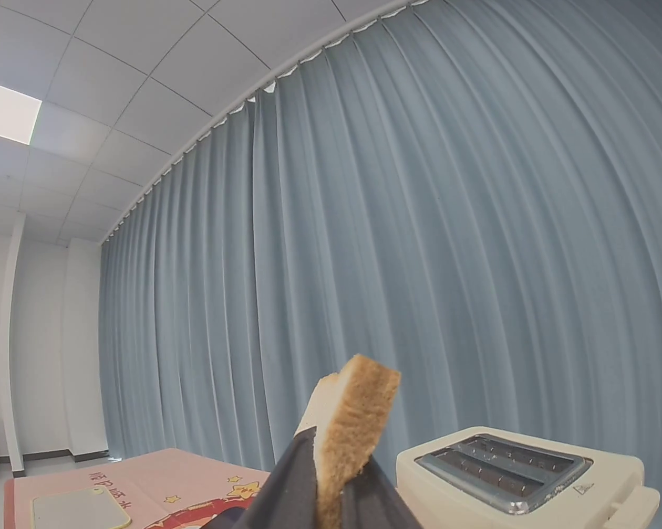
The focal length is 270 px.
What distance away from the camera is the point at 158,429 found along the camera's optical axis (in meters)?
1.69

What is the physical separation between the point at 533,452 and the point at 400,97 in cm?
138.8

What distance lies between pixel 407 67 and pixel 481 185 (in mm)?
749

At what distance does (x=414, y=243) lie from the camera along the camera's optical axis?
1.00 m

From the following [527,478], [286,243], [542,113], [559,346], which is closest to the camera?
[527,478]

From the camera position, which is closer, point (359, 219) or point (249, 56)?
point (359, 219)

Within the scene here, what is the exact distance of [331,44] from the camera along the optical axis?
1515 millimetres

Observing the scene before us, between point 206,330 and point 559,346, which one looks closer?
point 559,346

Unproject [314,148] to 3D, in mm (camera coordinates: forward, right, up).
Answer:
(1333, -83, 587)

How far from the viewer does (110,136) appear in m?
1.75

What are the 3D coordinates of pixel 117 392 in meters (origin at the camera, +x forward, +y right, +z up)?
(2.202, -2.238, -1.279)

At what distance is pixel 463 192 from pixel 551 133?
0.43 metres

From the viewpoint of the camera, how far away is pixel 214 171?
1.82m

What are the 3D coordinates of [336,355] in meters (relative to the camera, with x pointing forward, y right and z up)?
(1.078, 0.023, -0.370)

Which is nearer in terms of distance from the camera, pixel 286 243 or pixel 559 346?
pixel 559 346

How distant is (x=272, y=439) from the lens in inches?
41.98

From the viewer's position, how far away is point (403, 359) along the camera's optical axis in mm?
924

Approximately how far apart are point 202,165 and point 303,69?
1.01m

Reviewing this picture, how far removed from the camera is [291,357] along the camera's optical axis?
1189 mm

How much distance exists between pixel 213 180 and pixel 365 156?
3.788 ft

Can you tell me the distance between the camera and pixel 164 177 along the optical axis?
2.31m

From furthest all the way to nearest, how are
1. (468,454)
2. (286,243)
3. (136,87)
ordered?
(136,87) > (286,243) > (468,454)

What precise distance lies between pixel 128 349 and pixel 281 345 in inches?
77.01
